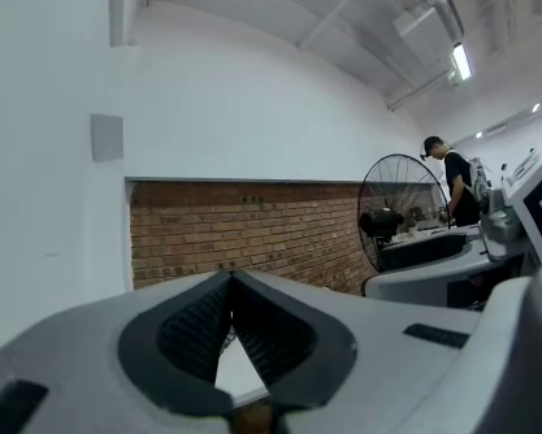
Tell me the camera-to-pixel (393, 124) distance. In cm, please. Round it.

306 cm

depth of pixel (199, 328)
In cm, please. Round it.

8 cm

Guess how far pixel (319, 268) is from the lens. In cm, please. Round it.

166 cm

